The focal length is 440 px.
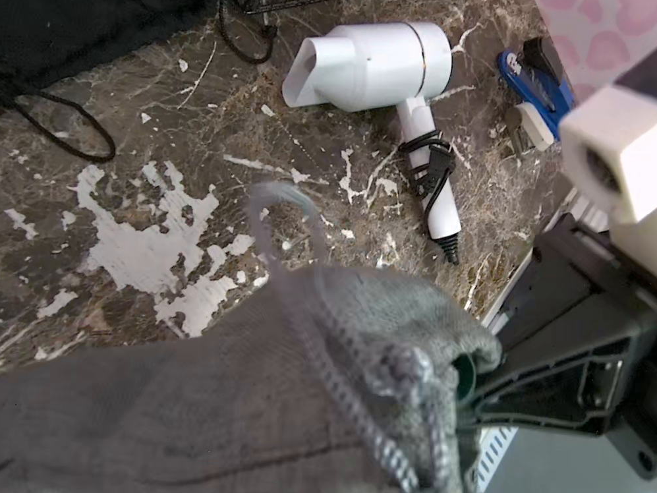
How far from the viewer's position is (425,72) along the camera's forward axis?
0.428 meters

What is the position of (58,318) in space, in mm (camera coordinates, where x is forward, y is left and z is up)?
(325, 170, -46)

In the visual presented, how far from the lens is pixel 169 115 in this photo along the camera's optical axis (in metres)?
0.378

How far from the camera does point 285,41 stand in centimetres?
43.6

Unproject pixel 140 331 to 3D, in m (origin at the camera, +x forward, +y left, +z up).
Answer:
(0.343, 0.129, -0.058)

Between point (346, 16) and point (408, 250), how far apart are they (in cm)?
22.8

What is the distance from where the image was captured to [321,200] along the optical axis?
426mm

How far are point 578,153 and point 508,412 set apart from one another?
0.333ft

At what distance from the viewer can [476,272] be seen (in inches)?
19.84

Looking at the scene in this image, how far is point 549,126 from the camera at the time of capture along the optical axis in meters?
0.587

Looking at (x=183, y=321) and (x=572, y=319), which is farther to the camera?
(x=183, y=321)

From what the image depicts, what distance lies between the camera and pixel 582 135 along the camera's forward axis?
5.13 inches

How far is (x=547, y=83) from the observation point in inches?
22.21

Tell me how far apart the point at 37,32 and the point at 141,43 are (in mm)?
60

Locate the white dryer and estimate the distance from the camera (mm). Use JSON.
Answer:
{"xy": [378, 60], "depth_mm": 396}

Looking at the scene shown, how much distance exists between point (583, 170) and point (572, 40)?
690mm

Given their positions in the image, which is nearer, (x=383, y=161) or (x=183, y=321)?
(x=183, y=321)
